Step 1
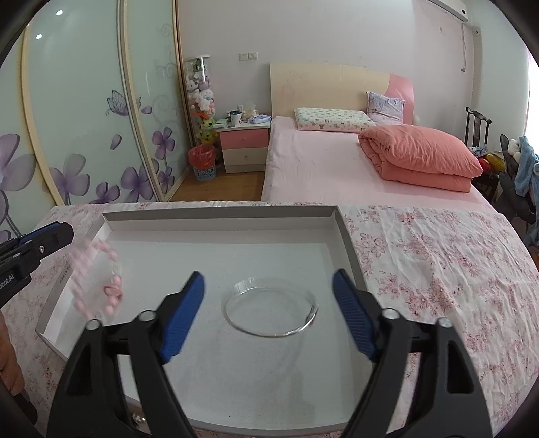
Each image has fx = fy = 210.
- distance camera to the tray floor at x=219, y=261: 21.0 cm
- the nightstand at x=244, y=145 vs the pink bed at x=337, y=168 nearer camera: the pink bed
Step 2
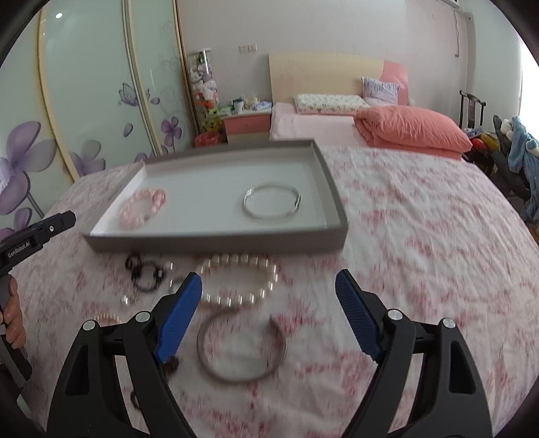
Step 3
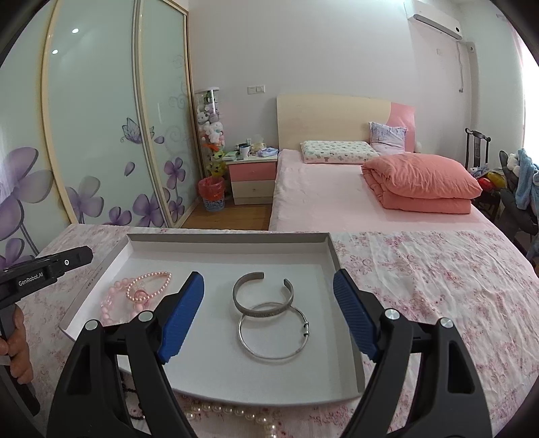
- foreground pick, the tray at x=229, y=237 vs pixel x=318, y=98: the tray at x=229, y=237
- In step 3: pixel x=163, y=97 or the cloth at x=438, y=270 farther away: pixel x=163, y=97
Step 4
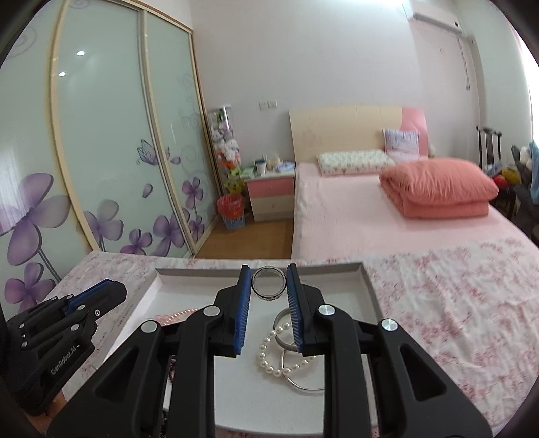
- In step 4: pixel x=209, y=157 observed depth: 209.6 cm
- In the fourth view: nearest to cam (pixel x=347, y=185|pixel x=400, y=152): pixel x=347, y=185
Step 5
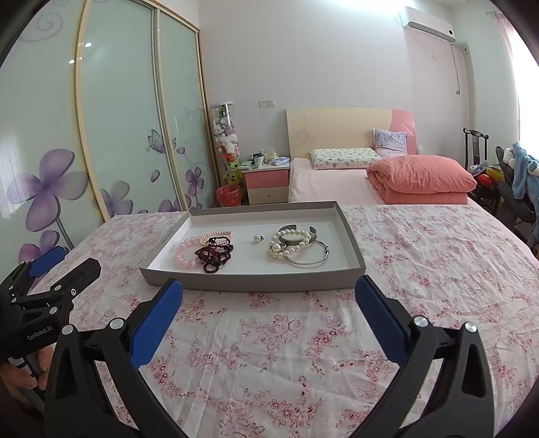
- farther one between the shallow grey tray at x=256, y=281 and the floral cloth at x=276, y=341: the shallow grey tray
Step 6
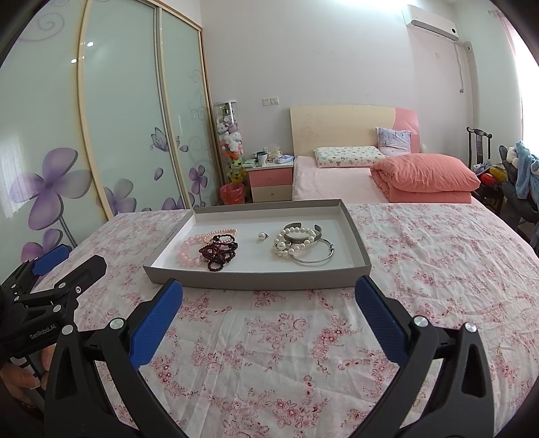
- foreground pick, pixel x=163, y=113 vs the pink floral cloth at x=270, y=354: the pink floral cloth at x=270, y=354
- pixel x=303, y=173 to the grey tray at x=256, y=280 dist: 153.1 cm
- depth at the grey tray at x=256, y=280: 25.0 cm
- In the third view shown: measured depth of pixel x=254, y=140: 201.1 cm
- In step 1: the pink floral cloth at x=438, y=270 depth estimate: 17.6 cm
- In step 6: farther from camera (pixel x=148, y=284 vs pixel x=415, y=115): pixel x=415, y=115
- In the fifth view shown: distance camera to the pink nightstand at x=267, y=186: 206.7 cm
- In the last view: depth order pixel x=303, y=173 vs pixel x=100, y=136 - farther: pixel x=303, y=173
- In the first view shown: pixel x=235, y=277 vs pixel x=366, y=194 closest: pixel x=235, y=277
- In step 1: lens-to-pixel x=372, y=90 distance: 154.6 cm
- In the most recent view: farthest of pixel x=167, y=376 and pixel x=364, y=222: pixel x=364, y=222
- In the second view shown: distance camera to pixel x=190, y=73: 156.9 cm
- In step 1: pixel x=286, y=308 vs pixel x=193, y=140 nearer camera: pixel x=286, y=308
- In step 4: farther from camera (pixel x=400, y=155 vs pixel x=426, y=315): pixel x=400, y=155
